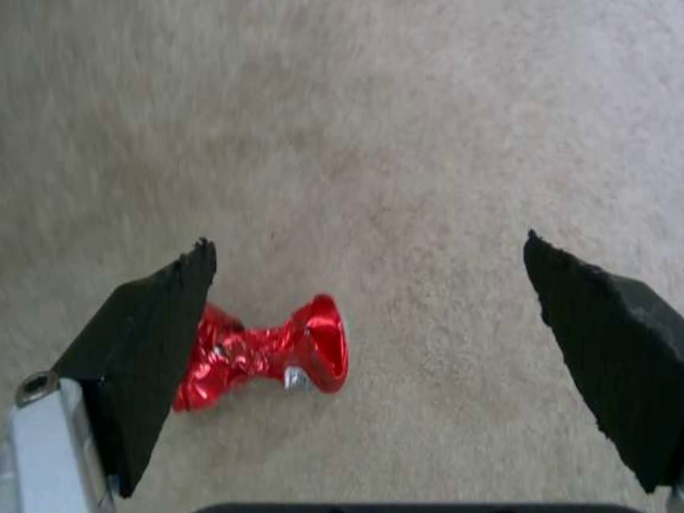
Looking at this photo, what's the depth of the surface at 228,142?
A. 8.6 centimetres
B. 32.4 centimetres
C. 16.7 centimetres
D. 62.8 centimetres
B

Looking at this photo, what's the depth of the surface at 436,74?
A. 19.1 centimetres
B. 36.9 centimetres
B

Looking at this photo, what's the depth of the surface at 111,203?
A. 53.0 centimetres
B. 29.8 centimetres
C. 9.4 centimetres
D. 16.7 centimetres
B

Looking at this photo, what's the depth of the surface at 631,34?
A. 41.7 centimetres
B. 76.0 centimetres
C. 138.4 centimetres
A

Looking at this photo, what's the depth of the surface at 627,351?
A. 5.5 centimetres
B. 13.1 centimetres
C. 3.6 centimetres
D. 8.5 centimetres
D

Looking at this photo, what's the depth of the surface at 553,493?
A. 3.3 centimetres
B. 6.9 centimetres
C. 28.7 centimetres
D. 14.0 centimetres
C

